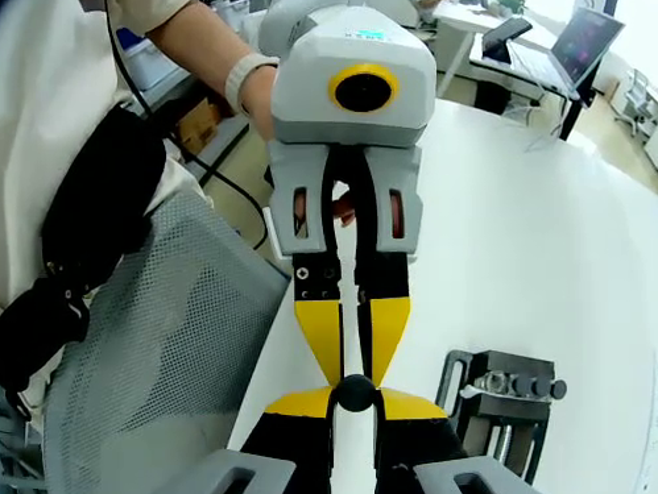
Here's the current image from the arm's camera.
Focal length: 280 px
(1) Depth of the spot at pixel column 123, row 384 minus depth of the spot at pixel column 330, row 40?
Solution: 104 mm.
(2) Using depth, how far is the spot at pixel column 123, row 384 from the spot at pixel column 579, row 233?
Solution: 613 mm.
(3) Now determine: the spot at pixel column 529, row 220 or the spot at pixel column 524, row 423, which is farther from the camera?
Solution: The spot at pixel column 529, row 220.
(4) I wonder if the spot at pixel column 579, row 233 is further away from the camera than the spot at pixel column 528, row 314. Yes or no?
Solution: Yes.
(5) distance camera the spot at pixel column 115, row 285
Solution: 181 mm.
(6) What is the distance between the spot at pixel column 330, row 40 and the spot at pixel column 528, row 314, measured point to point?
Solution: 330 mm.
